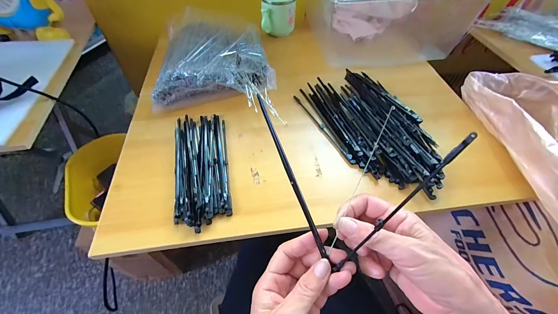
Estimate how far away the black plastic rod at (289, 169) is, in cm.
24.3
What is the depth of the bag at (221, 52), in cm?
49.1
